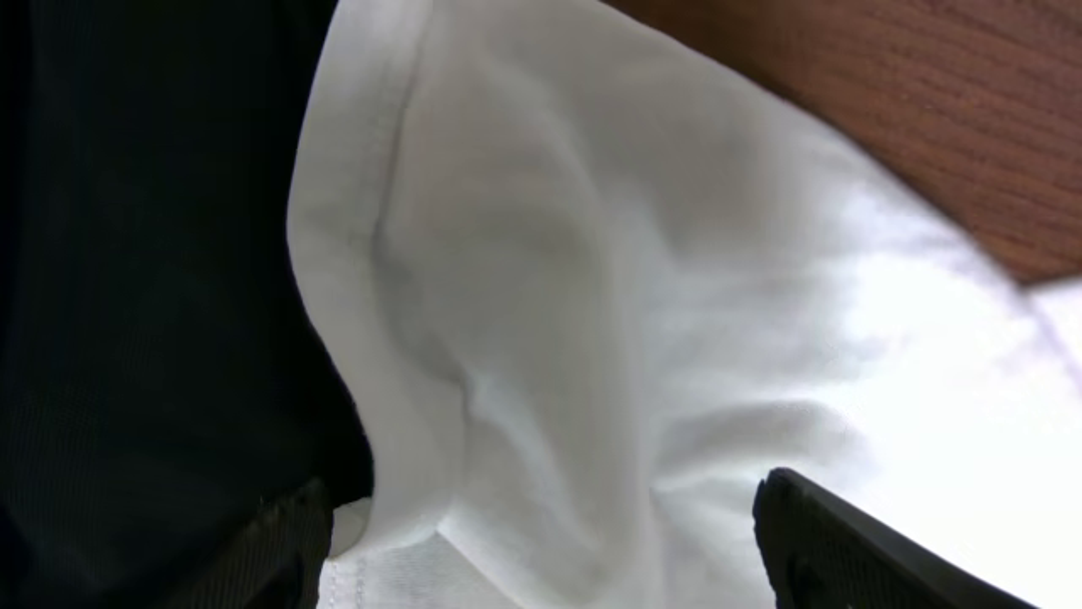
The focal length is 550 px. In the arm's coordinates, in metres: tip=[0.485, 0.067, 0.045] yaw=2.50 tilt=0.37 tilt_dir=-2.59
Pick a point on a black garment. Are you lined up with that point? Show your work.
Black garment: at (178, 415)
Going straight down, the gripper lands at: (514, 414)
Offset right in the image ≈ -0.083 m
Offset up in the image ≈ 0.001 m
Image right, in the arm's axes = (cos(yaw), sin(yaw)) = (cos(2.50), sin(2.50)) = (-0.801, 0.598)
Image up, in the arm's axes = (-sin(yaw), cos(yaw)) = (-0.598, -0.801)
Move = offset right × image right + offset up × image up = -0.083 × (-0.801, 0.598) + 0.001 × (-0.598, -0.801) = (0.066, -0.050) m
Goal = tip + move = (0.485, 0.067) + (0.066, -0.050) = (0.551, 0.017) m
Length of the move = √(0.066² + (-0.050)²) = 0.083 m
Lined up (within 0.02 m)? 0.083 ≥ 0.02, so no
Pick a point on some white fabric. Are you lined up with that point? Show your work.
White fabric: at (644, 303)
Going straight down, the gripper lands at: (514, 414)
Offset right in the image ≈ 0.035 m
Offset up in the image ≈ 0.029 m
Image right, in the arm's axes = (cos(yaw), sin(yaw)) = (cos(2.50), sin(2.50)) = (-0.801, 0.598)
Image up, in the arm's axes = (-sin(yaw), cos(yaw)) = (-0.598, -0.801)
Move = offset right × image right + offset up × image up = 0.035 × (-0.801, 0.598) + 0.029 × (-0.598, -0.801) = (-0.045, -0.002) m
Goal = tip + move = (0.485, 0.067) + (-0.045, -0.002) = (0.440, 0.065) m
Length of the move = √((-0.045)² + (-0.002)²) = 0.045 m
Lined up (within 0.02 m)? 0.045 ≥ 0.02, so no
